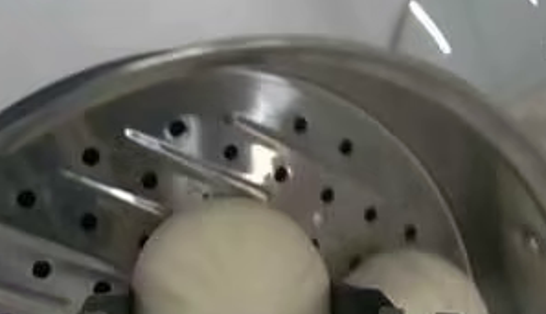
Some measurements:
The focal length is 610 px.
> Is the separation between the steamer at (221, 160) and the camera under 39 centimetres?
yes
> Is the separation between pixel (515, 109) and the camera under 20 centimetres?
no
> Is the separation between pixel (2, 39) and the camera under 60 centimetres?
yes
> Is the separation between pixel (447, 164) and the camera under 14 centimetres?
no
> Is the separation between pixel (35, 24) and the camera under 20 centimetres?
no
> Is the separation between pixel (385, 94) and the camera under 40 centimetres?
yes
